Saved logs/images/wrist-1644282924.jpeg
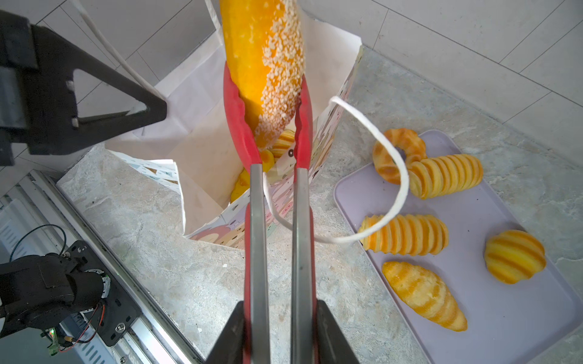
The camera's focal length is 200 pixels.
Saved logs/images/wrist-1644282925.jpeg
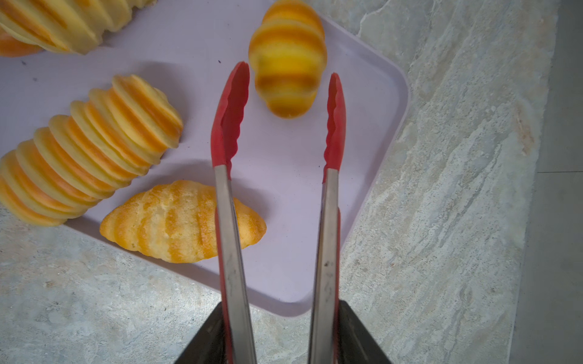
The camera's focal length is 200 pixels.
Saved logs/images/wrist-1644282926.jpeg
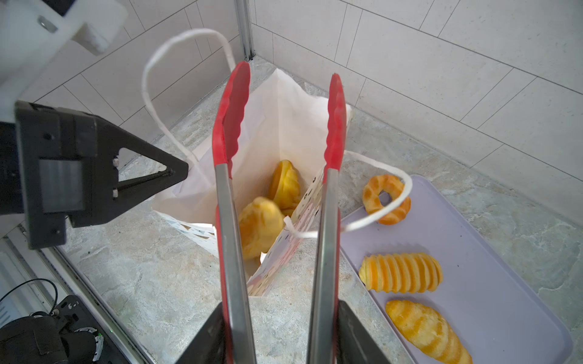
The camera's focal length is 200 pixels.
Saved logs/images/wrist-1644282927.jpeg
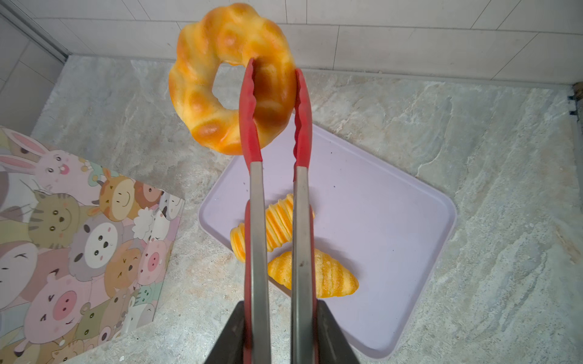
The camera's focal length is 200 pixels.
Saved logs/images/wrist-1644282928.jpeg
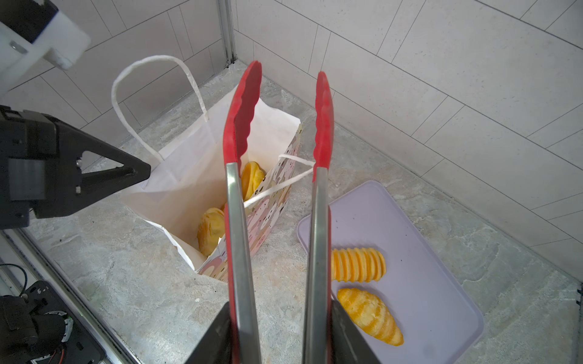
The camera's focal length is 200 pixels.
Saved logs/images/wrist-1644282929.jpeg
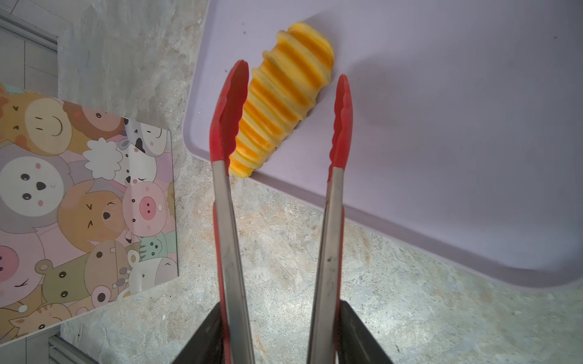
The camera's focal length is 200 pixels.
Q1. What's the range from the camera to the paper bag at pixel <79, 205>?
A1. 8.3 inches.

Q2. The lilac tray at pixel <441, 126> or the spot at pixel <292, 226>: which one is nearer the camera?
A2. The lilac tray at pixel <441, 126>.

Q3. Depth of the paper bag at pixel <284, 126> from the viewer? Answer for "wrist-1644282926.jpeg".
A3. 11.9 inches.

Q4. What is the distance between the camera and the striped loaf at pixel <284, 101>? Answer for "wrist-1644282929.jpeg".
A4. 7.1 inches.

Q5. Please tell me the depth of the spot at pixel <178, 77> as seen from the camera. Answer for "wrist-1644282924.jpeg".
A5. 7.2 inches.

